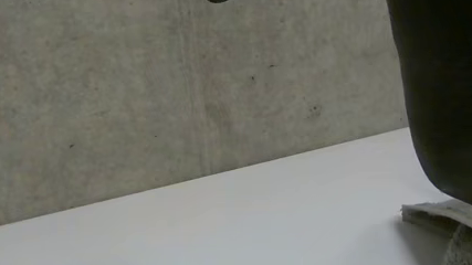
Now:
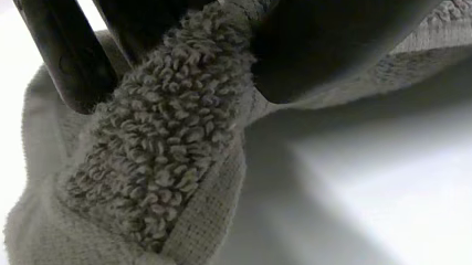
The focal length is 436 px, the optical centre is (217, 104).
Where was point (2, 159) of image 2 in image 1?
out of view
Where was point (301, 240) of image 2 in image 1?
out of view
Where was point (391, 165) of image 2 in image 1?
out of view
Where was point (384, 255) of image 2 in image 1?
out of view
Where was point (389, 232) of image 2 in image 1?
out of view
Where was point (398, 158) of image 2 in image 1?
out of view
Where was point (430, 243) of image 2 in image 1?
out of view
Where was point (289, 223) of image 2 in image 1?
out of view
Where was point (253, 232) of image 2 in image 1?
out of view
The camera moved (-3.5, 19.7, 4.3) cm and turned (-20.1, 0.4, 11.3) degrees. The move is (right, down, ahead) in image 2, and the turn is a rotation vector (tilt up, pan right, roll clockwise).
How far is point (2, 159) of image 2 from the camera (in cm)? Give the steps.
Same point in image 1: out of view, so can't triangulate
Depth ≈ 31.8 cm
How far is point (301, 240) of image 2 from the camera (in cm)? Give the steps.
Same point in image 1: out of view, so can't triangulate
Depth ≈ 20.0 cm
